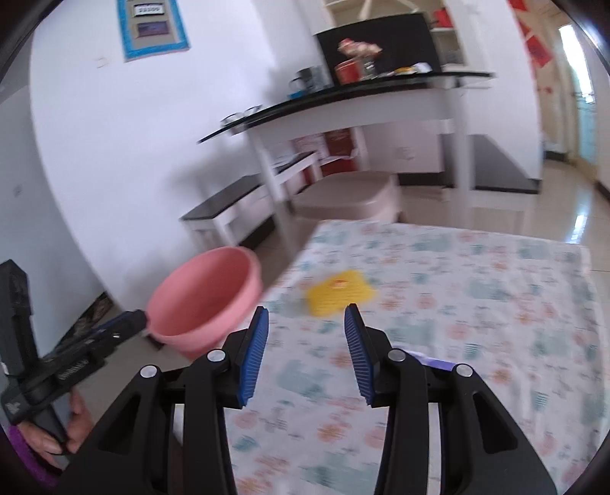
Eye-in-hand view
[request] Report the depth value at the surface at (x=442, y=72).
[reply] about 25.4cm
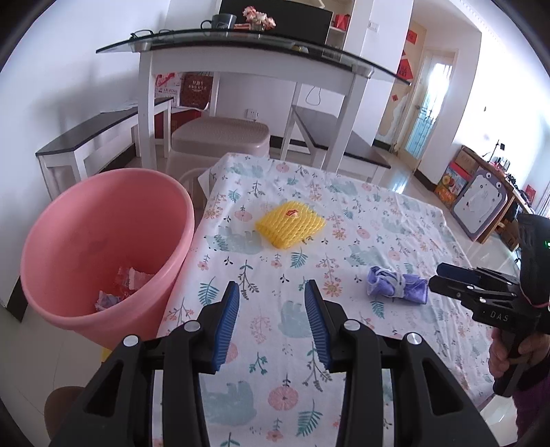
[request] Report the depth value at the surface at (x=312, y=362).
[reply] about 15.0cm
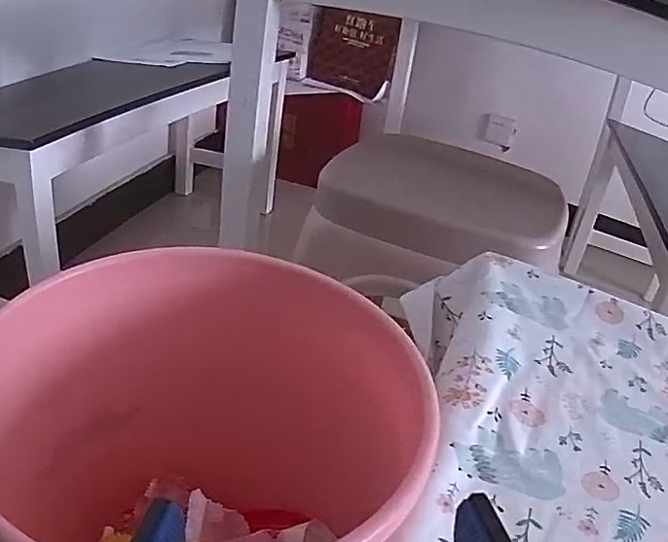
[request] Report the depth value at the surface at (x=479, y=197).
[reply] about 65.2cm
